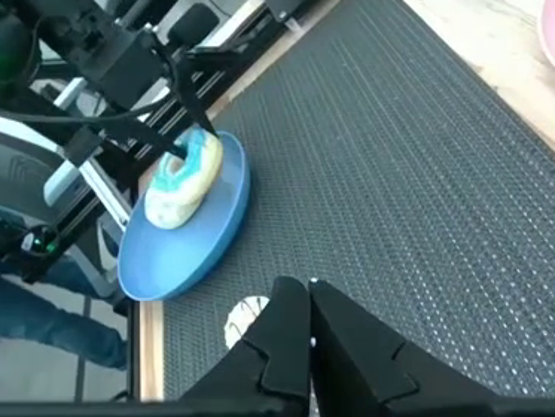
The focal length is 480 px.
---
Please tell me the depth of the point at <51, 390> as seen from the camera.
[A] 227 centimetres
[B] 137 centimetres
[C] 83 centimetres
[A]
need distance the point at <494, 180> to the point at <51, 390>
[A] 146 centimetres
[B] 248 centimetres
[B]
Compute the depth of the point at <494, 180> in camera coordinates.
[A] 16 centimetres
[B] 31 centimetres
[B]
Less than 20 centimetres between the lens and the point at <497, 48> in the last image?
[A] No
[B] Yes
[A]
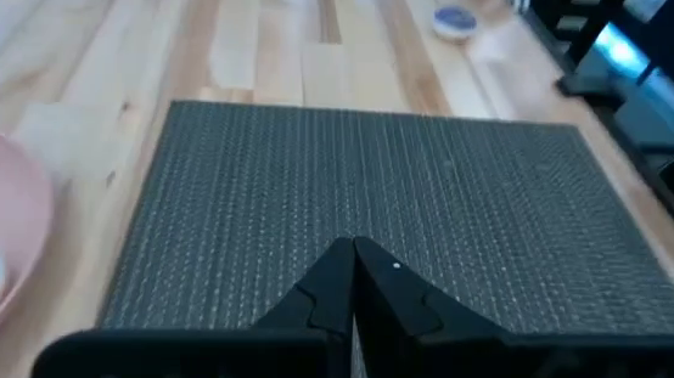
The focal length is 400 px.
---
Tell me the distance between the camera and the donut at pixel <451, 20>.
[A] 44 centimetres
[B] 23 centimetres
[A]
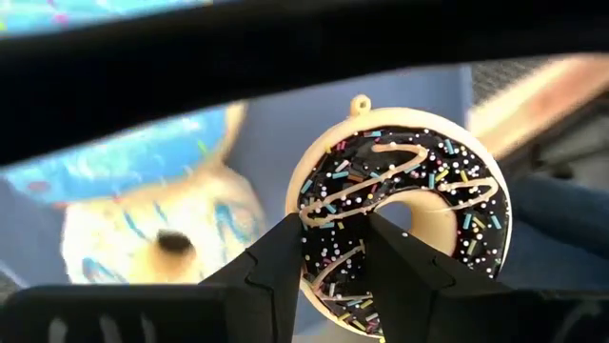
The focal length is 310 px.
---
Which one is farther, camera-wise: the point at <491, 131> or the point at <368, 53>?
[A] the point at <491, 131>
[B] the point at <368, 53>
[A]
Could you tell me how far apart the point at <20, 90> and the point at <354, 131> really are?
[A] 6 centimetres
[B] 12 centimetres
[B]
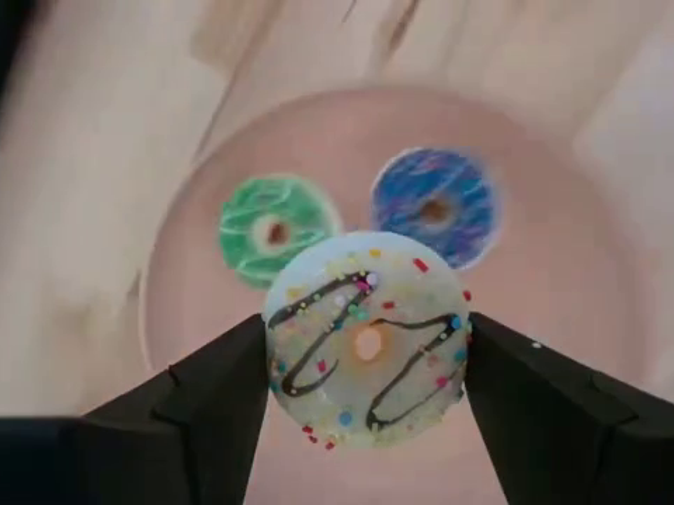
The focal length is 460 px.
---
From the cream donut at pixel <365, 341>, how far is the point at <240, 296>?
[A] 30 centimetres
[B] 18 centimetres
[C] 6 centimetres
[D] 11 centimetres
[D]
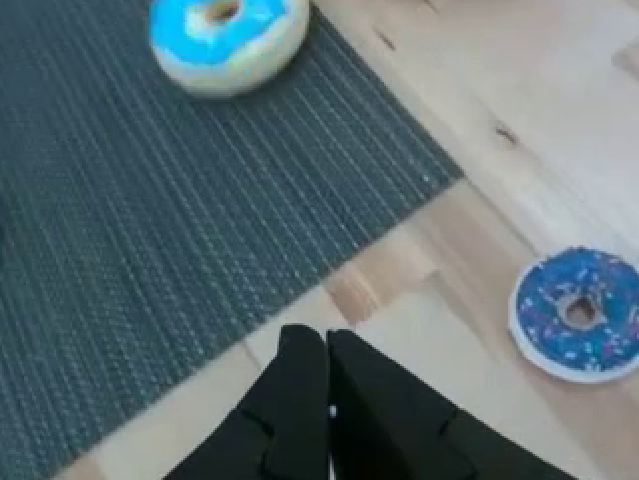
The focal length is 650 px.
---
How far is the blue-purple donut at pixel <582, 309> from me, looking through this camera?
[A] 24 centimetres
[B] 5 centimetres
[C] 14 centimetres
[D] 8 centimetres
[A]
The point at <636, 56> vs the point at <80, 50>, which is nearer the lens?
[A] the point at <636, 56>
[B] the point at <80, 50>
[A]
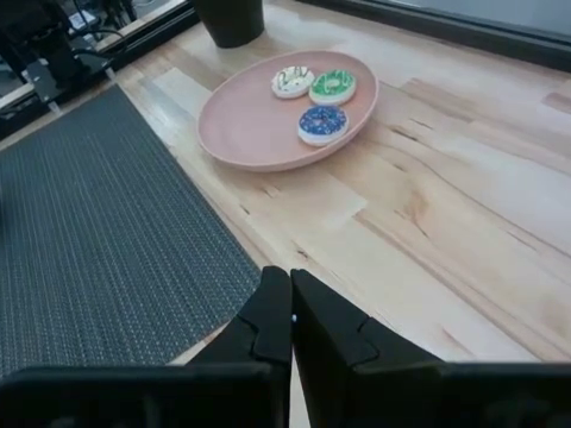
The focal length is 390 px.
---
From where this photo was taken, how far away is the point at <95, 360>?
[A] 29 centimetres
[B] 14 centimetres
[A]
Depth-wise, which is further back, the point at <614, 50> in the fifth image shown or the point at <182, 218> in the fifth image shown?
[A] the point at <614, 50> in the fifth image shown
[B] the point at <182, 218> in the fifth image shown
[B]
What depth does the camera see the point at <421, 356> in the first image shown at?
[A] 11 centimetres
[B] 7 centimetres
[B]
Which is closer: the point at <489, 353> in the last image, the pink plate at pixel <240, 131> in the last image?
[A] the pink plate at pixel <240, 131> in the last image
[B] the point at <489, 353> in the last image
[B]
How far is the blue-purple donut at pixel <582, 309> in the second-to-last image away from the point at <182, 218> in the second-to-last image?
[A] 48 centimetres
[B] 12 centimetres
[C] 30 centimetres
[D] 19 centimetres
[D]
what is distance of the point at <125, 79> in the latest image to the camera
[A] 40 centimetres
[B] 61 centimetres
[B]
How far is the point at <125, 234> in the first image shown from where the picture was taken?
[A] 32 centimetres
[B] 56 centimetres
[B]
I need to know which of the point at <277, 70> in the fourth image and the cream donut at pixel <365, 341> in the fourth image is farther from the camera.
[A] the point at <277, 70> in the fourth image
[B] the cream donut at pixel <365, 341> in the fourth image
[A]
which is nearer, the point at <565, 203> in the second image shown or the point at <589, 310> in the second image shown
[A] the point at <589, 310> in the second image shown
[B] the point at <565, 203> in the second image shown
[A]
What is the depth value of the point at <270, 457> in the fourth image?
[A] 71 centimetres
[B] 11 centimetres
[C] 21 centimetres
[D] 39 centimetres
[C]
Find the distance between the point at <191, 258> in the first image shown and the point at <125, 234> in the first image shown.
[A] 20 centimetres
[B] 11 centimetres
[B]
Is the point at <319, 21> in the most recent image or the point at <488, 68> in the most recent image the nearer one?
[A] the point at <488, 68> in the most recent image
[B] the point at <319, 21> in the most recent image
[A]
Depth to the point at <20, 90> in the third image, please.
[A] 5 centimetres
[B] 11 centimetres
[B]
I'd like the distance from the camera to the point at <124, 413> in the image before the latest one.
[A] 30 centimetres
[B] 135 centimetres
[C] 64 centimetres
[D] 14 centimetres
[A]
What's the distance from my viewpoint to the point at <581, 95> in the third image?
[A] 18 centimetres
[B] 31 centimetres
[A]
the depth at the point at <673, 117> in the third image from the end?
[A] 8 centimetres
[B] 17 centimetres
[B]
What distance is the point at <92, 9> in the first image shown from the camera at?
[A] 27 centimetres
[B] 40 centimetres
[B]
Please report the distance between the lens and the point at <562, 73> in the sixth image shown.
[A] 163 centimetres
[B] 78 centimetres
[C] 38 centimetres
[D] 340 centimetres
[C]
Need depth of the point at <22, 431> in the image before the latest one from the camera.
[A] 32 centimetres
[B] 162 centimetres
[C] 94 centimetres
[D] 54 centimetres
[A]
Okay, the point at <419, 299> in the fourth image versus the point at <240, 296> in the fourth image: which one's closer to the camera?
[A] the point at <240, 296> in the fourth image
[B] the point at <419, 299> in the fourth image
[B]
